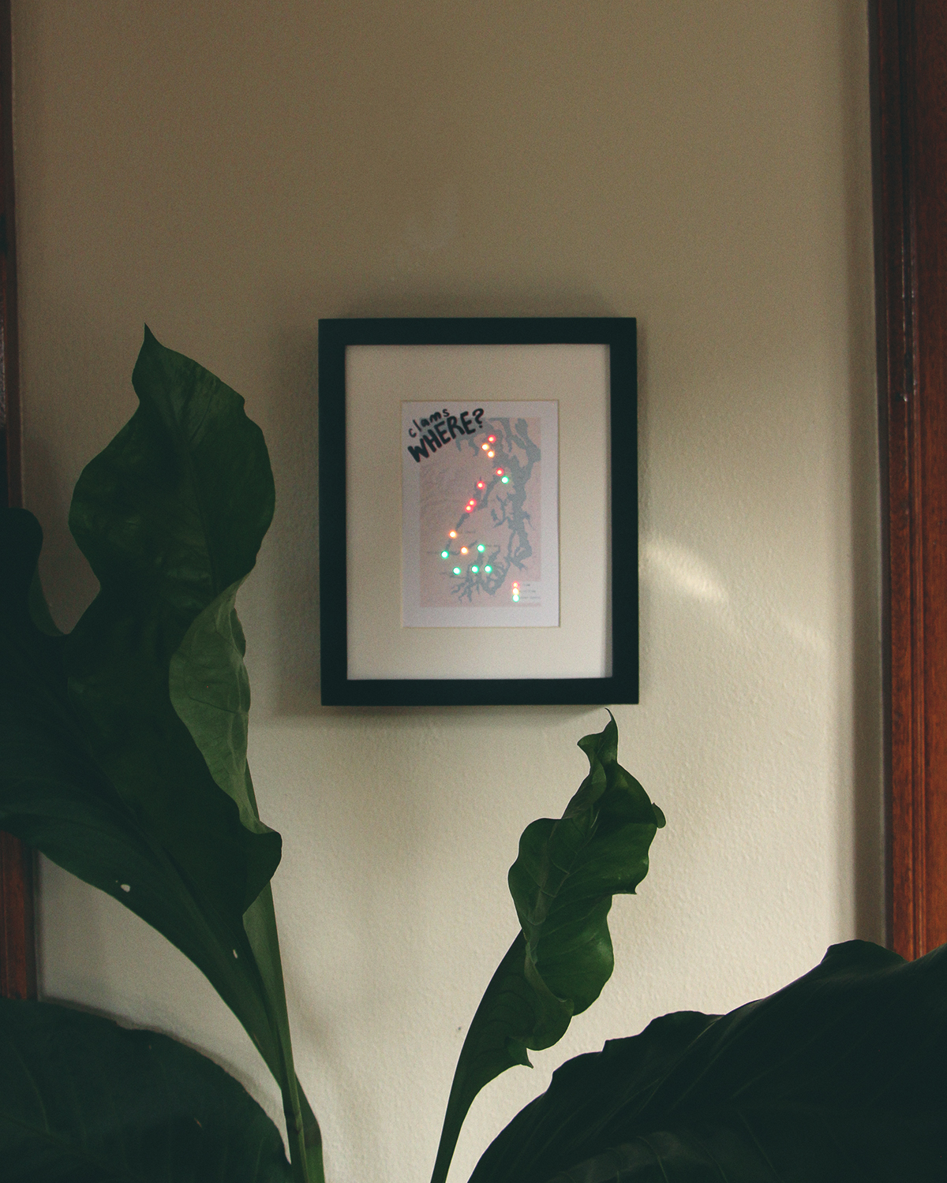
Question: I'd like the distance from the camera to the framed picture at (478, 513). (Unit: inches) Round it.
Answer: 23 in

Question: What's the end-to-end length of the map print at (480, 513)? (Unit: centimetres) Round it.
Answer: 16 cm

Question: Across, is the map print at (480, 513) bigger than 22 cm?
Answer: No

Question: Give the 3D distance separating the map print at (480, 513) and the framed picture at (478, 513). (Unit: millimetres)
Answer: 2 mm

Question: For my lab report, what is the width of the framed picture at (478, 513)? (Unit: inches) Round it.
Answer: 9 in

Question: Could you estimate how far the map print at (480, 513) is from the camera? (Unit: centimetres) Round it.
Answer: 59 cm

